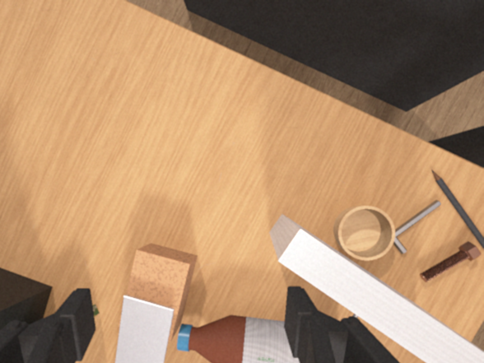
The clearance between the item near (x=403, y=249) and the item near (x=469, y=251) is 29 mm.
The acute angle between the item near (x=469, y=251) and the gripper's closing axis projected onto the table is 33°.
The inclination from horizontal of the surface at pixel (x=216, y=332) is 52°.
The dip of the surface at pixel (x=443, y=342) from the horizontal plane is 0°.
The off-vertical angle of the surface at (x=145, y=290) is 90°.
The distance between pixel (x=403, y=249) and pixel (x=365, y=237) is 46 mm.
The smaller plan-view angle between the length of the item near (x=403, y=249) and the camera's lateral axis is 38°.
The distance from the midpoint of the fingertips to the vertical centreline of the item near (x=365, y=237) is 157 mm.
